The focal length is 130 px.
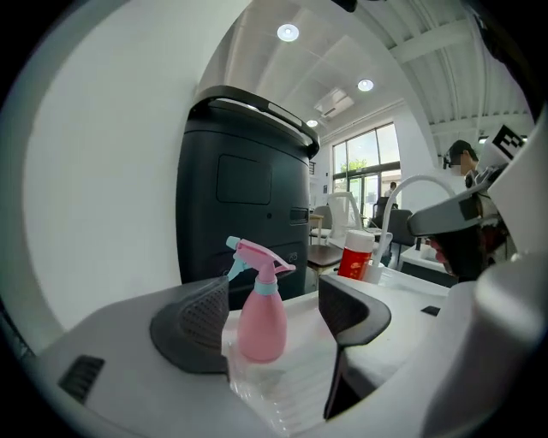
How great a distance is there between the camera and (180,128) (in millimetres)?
179

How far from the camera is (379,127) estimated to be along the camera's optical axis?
11.558 ft

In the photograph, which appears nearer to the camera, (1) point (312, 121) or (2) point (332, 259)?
(2) point (332, 259)

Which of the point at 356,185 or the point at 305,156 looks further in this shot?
the point at 356,185

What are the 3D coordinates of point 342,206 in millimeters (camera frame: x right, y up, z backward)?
(596, 101, -1064)

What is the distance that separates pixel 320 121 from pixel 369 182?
136.81 inches

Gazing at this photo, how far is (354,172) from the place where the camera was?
4.865 m

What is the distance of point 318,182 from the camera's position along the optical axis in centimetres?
627.4

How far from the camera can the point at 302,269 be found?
52.8 cm

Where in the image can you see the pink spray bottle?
(262, 318)

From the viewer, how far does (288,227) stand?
44.7 cm

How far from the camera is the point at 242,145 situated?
12.66 inches

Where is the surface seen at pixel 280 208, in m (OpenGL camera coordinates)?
(0.019, 0.031, -0.415)

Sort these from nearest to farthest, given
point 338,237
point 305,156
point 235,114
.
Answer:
point 235,114 < point 305,156 < point 338,237

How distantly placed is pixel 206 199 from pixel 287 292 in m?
0.442

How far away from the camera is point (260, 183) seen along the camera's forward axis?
36.3 centimetres

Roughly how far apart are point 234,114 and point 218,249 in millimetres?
371

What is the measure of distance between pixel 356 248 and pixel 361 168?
593.1 cm
